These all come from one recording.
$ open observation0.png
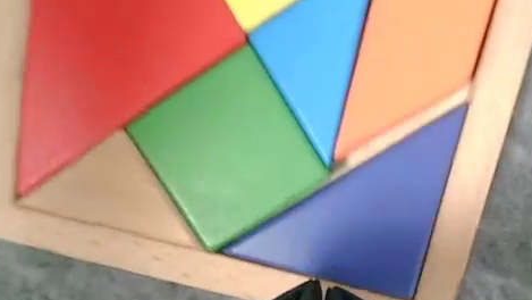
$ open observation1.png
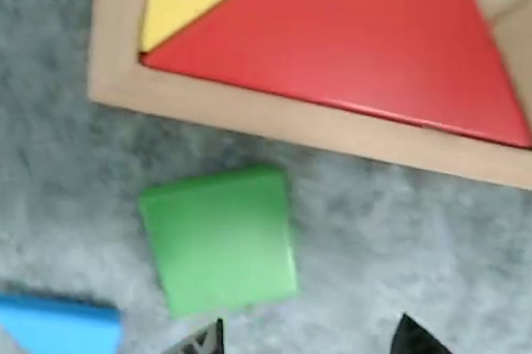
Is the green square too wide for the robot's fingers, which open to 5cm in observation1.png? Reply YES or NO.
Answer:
NO
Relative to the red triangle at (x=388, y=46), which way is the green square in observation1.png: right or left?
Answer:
left
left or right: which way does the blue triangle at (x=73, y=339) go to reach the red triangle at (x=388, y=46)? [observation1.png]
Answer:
right
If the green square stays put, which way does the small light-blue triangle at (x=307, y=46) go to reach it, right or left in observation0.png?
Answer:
left
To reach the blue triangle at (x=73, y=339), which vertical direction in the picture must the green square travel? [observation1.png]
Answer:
down
